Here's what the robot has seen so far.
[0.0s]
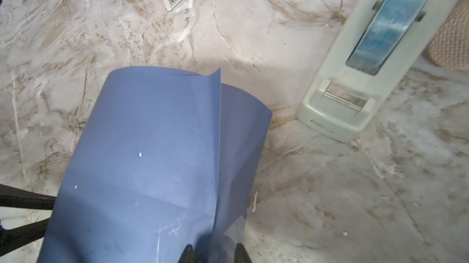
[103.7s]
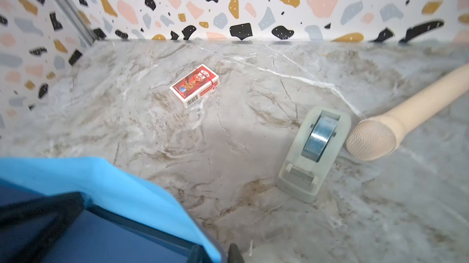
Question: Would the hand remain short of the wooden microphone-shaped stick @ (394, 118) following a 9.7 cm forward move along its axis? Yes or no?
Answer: yes

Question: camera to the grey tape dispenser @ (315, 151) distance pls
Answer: approximately 22.0 cm

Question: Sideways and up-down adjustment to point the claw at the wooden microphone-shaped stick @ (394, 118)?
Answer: 22.6 cm to the right; 2.3 cm up

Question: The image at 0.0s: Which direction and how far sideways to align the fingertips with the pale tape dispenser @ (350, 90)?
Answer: 9.8 cm to the right

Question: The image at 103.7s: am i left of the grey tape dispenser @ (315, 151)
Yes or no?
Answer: yes

